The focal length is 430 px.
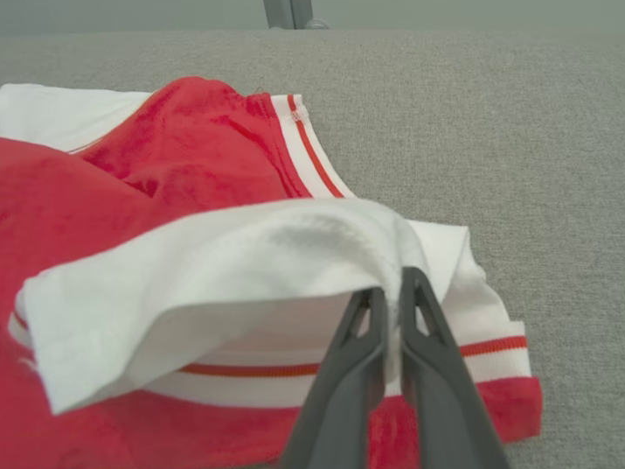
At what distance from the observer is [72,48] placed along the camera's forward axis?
349 mm

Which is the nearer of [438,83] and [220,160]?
[220,160]

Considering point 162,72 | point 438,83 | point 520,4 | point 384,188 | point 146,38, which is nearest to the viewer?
point 384,188

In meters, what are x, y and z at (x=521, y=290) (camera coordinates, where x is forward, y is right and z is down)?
(0.158, 0.082, 0.022)

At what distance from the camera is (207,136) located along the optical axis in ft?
0.702

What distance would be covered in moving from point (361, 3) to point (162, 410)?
631mm

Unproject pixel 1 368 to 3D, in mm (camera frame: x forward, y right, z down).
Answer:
(146, -97, 42)

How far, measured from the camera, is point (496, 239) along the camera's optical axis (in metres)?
0.175

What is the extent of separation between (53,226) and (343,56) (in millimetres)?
211

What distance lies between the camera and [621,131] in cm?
21.9

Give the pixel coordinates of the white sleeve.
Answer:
(211, 274)

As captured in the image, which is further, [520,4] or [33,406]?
[520,4]

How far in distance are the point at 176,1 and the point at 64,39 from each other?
1.080 feet

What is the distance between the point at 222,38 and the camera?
1.118 ft

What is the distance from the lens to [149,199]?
0.183 metres

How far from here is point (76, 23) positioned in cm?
69.0

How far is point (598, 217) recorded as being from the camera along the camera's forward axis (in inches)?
7.03

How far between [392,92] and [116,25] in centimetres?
58.4
